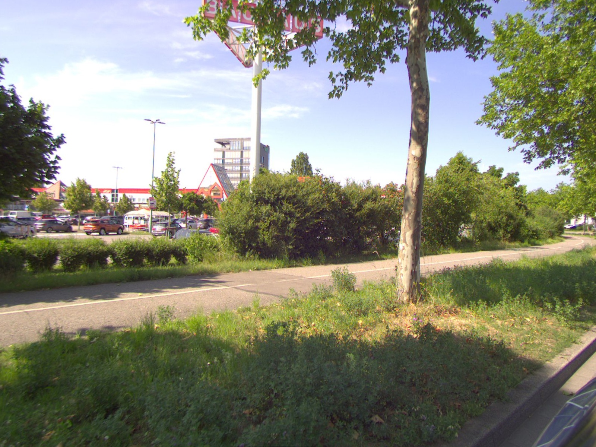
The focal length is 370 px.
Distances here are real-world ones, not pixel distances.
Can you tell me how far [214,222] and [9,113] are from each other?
621cm

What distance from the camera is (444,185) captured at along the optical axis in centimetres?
2122

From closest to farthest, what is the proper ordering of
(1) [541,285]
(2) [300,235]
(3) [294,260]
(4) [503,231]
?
(1) [541,285] < (3) [294,260] < (2) [300,235] < (4) [503,231]

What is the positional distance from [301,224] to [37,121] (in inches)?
326

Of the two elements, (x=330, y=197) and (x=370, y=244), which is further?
(x=370, y=244)

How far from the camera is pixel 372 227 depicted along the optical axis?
637 inches

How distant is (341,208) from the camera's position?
16245mm

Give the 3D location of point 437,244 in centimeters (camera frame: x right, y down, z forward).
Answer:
(822, 121, 2219)

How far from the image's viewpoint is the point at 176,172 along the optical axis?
18494 millimetres

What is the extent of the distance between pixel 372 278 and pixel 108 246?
994 centimetres

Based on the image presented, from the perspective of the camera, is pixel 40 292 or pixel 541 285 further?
pixel 541 285

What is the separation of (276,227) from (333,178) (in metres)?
6.53

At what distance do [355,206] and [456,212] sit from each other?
31.2ft

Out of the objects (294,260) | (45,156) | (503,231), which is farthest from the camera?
(503,231)

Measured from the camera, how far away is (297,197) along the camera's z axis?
1301 centimetres

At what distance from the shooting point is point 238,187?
1258 cm

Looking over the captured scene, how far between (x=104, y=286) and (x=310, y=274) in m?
5.01

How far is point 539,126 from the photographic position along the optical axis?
1782 centimetres

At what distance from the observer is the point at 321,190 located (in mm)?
14265

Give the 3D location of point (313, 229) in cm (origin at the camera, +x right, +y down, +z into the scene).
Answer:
(55, 20, 1388)

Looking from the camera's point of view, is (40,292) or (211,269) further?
(211,269)

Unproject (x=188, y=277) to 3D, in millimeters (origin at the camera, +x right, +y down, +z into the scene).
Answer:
(-2762, 1309, 9205)

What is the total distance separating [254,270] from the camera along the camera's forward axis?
1054 cm
